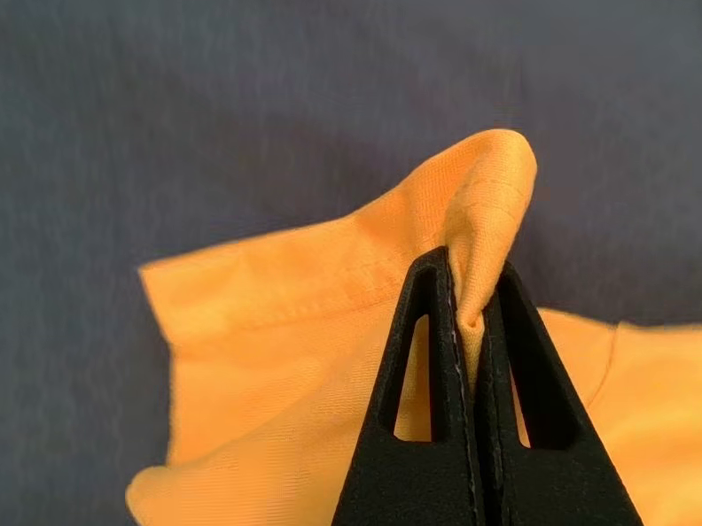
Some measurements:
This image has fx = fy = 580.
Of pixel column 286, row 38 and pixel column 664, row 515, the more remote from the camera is pixel column 286, row 38.
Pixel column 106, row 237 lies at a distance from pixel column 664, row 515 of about 6.2 inches.
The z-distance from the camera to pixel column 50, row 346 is 6.3 inches.
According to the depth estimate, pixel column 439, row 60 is 7.0 inches from the camera.
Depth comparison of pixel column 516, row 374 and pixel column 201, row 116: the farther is pixel column 201, row 116.
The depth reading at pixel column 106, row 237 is 6.5 inches.
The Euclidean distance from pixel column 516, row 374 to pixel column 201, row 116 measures 4.7 inches.
